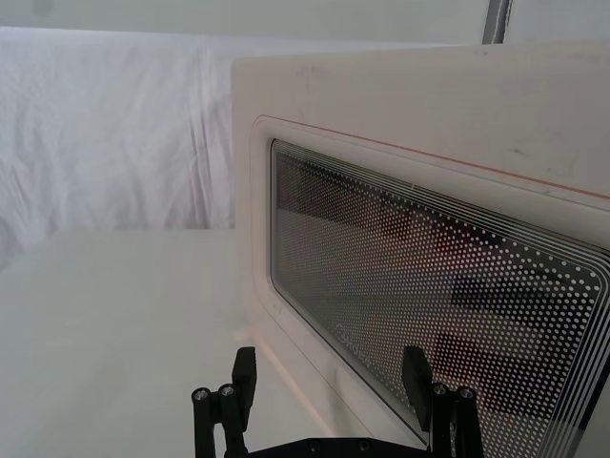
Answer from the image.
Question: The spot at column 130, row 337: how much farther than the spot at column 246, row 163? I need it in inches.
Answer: About 2.5in.

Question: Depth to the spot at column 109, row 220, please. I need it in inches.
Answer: About 26.4in.

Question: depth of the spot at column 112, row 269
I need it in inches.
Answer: About 19.4in.

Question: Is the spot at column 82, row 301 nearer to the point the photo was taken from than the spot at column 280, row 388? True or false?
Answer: False.

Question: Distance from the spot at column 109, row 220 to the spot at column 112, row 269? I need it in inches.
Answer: About 8.5in.

